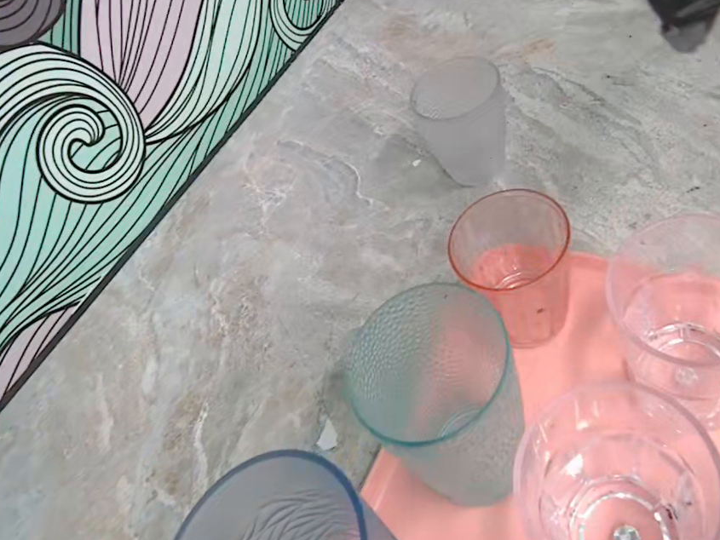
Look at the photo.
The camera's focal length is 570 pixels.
Q: Give the depth of point [229, 460] relative to the camera. Report lengths in inches.
A: 16.9
Q: By how much does the camera's distance to point [558, 50] exceed its distance to point [450, 103]? Report lengths in inches.
A: 4.4
Q: Given point [436, 237] and point [707, 17], return the one closer to the camera.
A: point [707, 17]
Q: What's the distance from my viewpoint to point [2, 455]? Report lengths in inches.
A: 20.5
Q: If I drew a straight line from point [436, 237] to point [2, 455], how long would it be? Report lengths in inches.
A: 15.5
